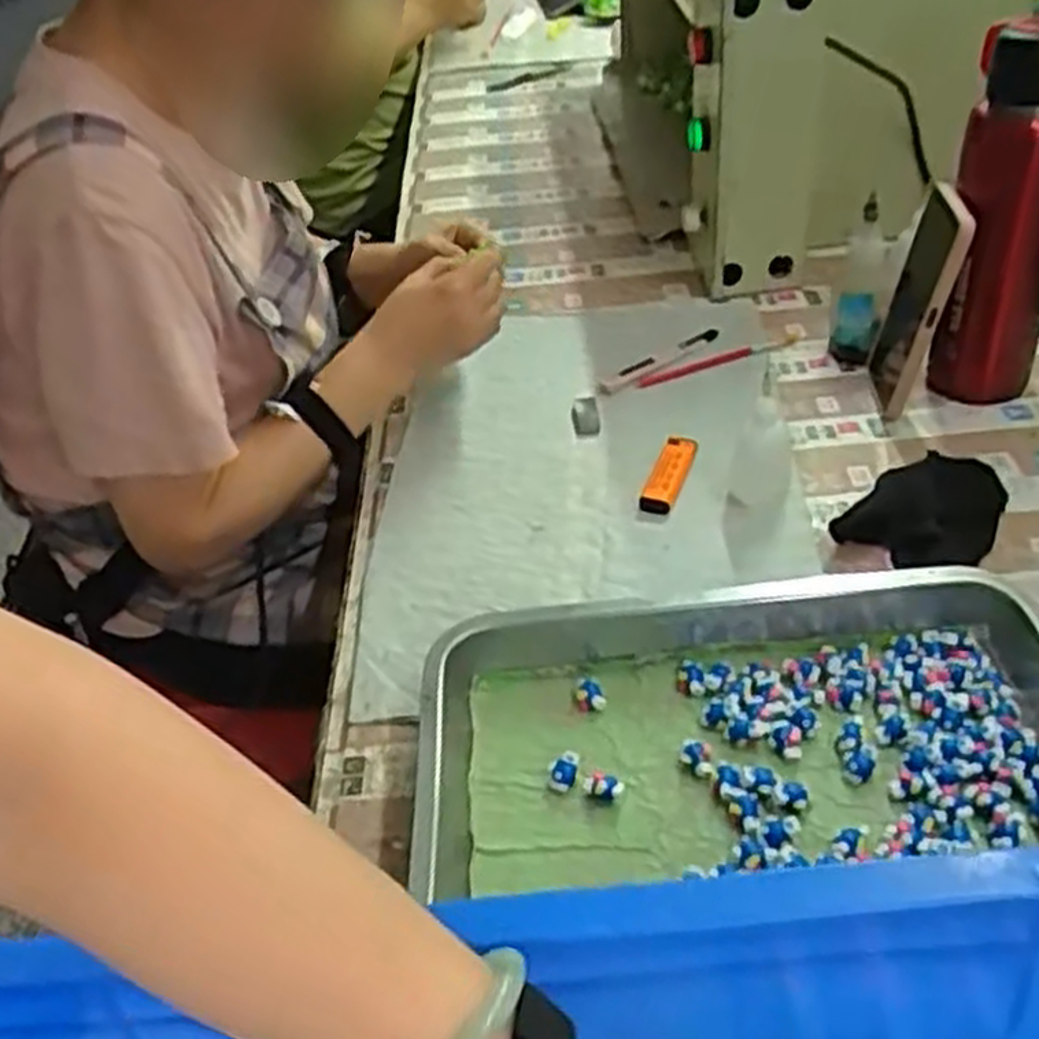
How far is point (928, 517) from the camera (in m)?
0.687
